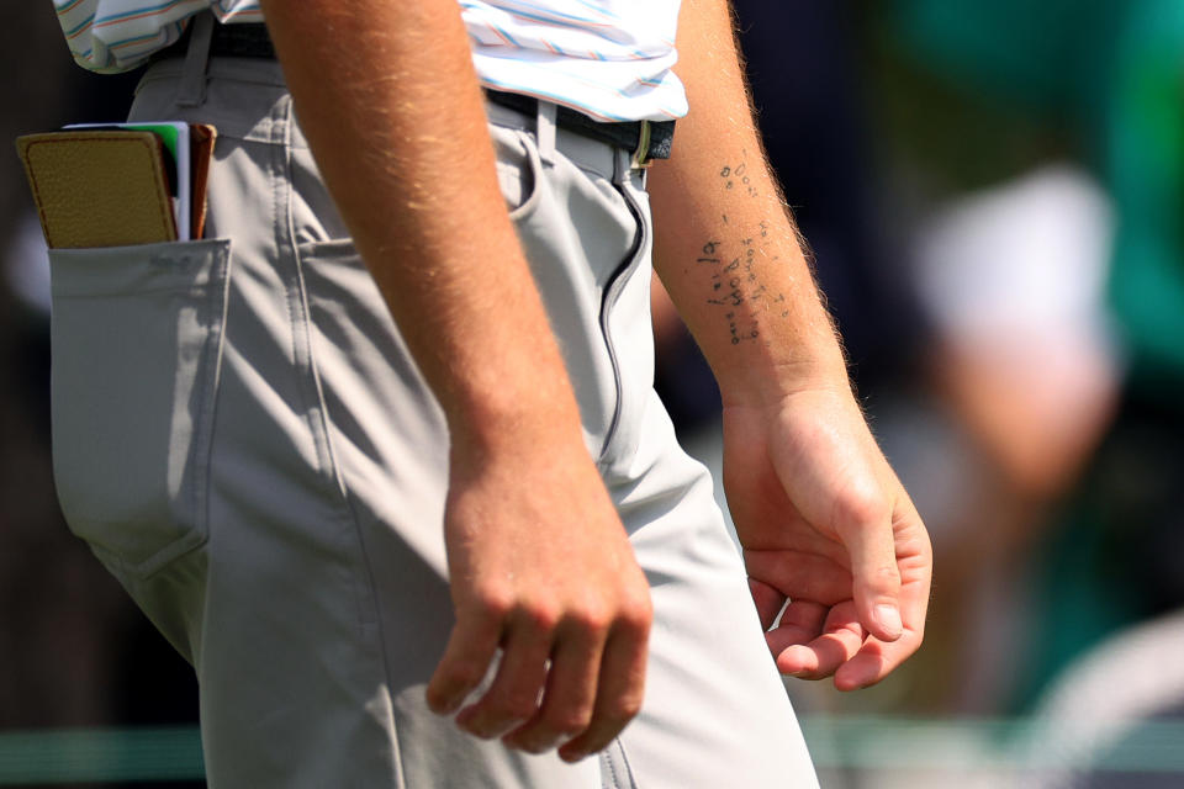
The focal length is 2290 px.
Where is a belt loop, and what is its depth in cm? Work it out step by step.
Location: (196, 62)
Endpoints: (188, 106), (205, 11)
Size in pixels = sqrt((205 - 188)**2 + (106 - 11)**2) = 97 px
True size ~ 4.5 cm
Distance = focal length * true size / size in pixels = 2290 * 4.5 / 97 = 106.2 cm
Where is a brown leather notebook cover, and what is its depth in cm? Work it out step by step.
Location: (99, 188)
Endpoints: (21, 159), (172, 211)
Size in pixels = sqrt((172 - 21)**2 + (211 - 159)**2) = 160 px
True size ~ 7.3 cm
Distance = focal length * true size / size in pixels = 2290 * 7.3 / 160 = 104.5 cm
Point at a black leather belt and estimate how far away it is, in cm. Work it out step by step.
Location: (523, 105)
Endpoints: (186, 31), (671, 142)
Size in pixels = sqrt((671 - 186)**2 + (142 - 31)**2) = 498 px
True size ~ 24.2 cm
Distance = focal length * true size / size in pixels = 2290 * 24.2 / 498 = 111.3 cm
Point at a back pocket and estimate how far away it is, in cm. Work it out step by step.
Location: (136, 395)
Endpoints: (128, 575), (143, 244)
Size in pixels = sqrt((143 - 128)**2 + (575 - 244)**2) = 331 px
True size ~ 15.1 cm
Distance = focal length * true size / size in pixels = 2290 * 15.1 / 331 = 104.5 cm
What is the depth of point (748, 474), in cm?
136.1
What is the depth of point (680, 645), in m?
1.200
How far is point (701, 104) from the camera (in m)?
1.325
